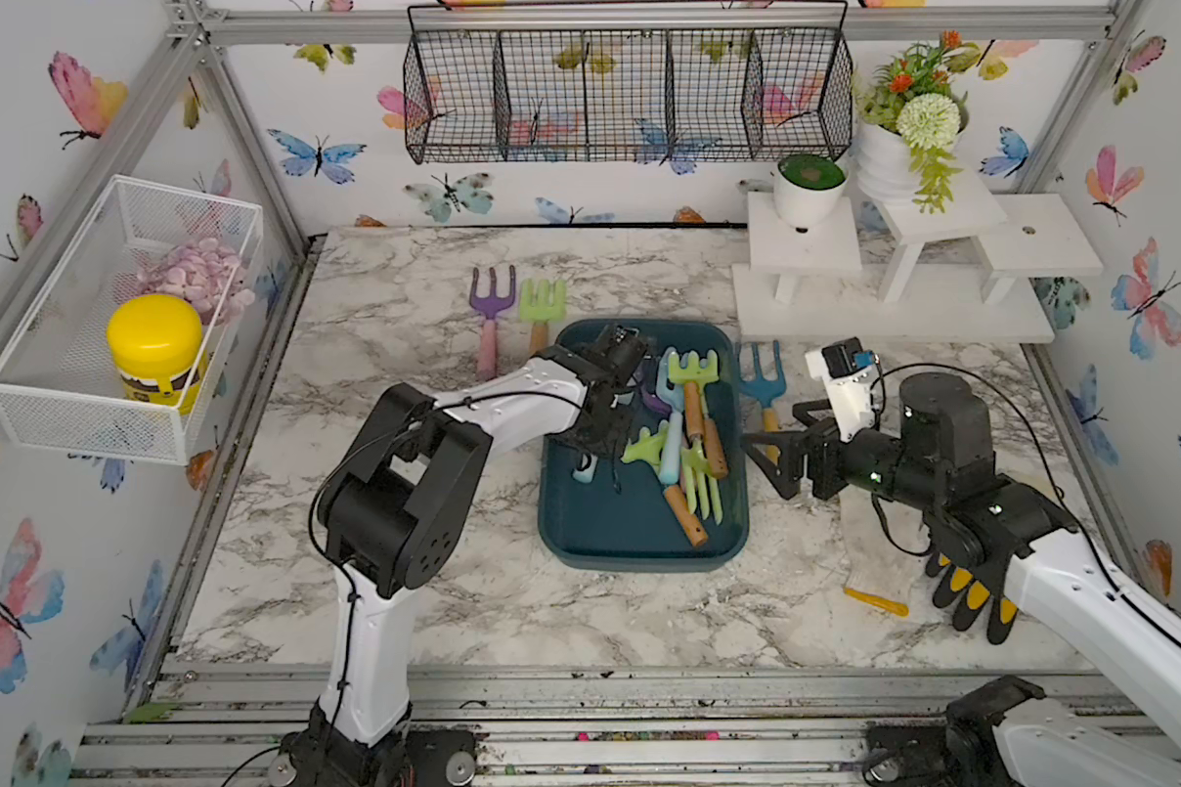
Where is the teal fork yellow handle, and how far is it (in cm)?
(770, 389), 105.5 cm
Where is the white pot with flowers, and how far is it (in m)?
(911, 132), 0.832 m
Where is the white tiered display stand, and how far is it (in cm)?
(960, 270), 119.5 cm
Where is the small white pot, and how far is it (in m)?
(807, 190), 0.957 m
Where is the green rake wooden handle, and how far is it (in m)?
(688, 370), 1.046 m
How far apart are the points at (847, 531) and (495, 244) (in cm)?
70.1
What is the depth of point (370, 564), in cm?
53.5
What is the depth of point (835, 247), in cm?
100.5
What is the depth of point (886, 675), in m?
0.839
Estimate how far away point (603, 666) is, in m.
0.827
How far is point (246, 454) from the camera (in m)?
0.993
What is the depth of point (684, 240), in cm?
124.7
